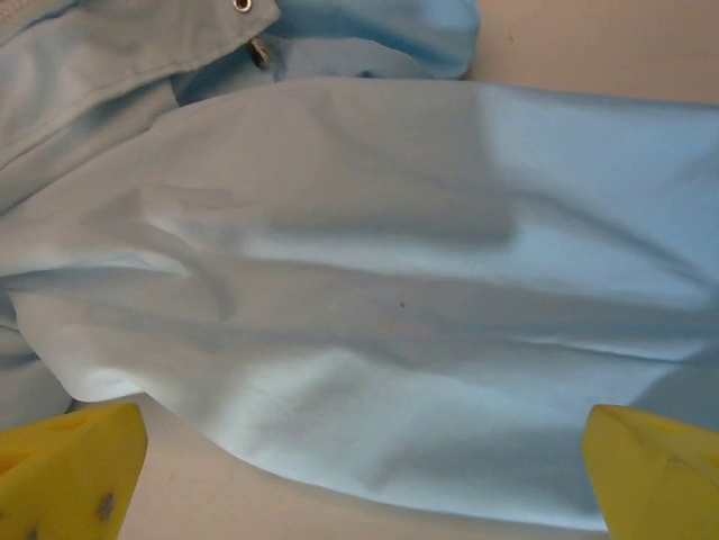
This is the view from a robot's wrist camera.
To line the hand up with the metal snap at (x=258, y=51), how far left or right, and how far up or down, in meters? Round it. Just the number. Count right and up as positive.
Answer: [-0.07, 0.07]
